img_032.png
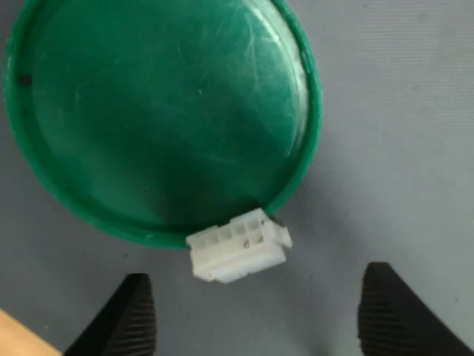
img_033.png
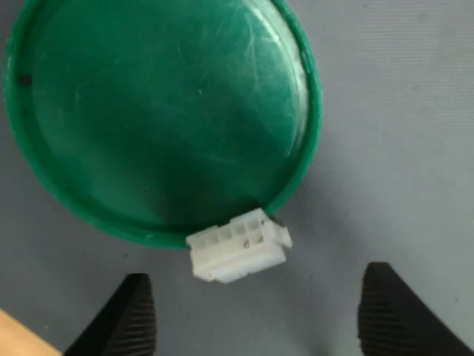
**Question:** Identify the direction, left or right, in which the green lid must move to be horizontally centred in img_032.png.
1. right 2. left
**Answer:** 1

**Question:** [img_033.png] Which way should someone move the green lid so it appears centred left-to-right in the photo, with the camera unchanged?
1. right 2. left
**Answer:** 1

